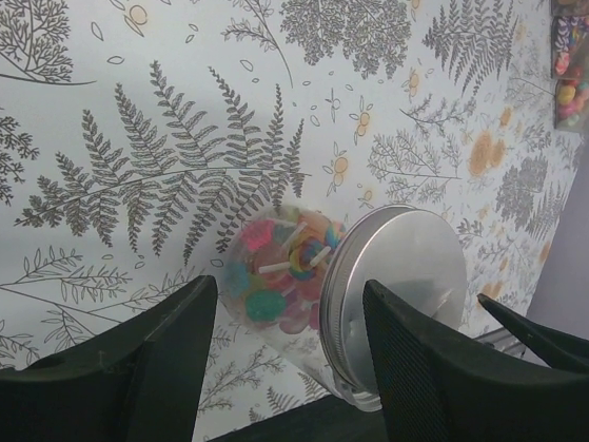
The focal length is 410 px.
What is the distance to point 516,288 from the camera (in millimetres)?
643

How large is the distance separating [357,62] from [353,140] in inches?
1.97

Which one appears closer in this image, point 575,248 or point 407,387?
point 407,387

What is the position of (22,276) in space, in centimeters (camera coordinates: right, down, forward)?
(-11.5, 2.4, 17.1)

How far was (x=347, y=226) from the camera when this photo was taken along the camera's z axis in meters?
0.309

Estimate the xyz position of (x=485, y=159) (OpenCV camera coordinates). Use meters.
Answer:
(0.200, -0.064, 0.437)

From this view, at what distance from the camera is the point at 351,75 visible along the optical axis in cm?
27.0

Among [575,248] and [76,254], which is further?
[575,248]

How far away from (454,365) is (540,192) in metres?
0.609

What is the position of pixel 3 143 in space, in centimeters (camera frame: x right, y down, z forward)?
(-11.0, -2.9, 15.5)

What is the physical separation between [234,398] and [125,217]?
15.4cm

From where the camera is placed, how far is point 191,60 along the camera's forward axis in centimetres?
19.6

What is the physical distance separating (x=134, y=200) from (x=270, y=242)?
7.6 cm

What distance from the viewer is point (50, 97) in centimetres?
16.1

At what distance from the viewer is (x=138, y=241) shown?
0.663 ft

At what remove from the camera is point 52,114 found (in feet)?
0.535

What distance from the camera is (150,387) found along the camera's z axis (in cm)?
8.2

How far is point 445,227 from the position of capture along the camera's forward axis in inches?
7.38

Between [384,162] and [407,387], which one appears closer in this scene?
[407,387]

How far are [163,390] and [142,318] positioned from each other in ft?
0.064

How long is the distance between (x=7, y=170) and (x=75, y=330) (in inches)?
3.13

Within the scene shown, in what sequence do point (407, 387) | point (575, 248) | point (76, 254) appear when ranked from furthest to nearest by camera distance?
1. point (575, 248)
2. point (76, 254)
3. point (407, 387)

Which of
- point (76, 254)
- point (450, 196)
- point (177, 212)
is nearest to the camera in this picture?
point (76, 254)
